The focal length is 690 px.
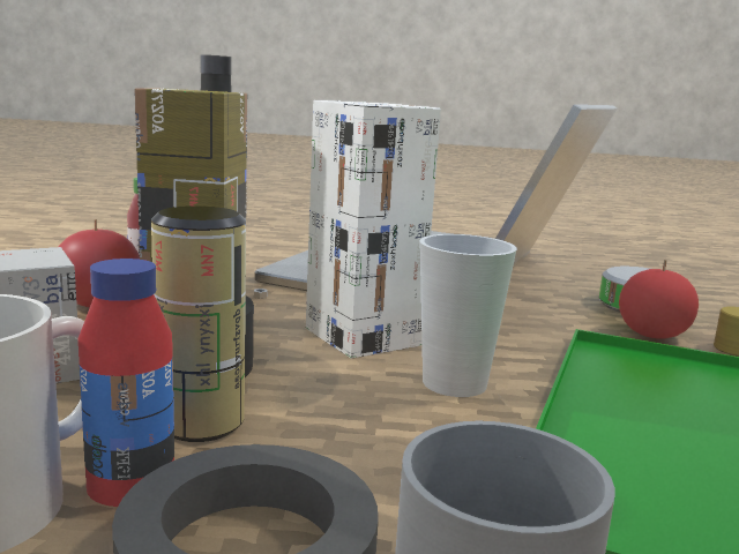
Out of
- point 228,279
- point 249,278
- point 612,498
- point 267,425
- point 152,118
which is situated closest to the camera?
point 612,498

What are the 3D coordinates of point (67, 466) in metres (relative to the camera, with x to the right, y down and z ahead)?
(-0.165, 0.104, 0.379)

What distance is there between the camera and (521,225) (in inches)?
26.96

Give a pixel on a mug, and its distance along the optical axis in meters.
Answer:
[501, 492], 0.280 meters

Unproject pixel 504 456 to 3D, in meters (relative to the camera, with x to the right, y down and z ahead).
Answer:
(0.053, 0.071, 0.276)

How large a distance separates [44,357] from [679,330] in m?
0.524

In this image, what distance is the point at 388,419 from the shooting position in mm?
455

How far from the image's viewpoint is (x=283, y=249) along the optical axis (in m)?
0.904

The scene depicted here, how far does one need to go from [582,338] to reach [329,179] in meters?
0.266

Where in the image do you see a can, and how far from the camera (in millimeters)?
[203,315], 389 millimeters

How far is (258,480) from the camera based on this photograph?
35.0 centimetres

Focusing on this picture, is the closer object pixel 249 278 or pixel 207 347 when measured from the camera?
pixel 207 347

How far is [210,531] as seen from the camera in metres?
0.332

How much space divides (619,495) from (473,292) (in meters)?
0.155

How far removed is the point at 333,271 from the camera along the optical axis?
56.3cm

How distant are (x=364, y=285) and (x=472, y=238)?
9.2cm

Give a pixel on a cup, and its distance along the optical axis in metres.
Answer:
[462, 309], 0.472 metres

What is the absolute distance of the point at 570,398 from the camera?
19.52 inches

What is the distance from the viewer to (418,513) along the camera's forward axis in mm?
225

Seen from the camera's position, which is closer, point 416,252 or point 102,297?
point 102,297
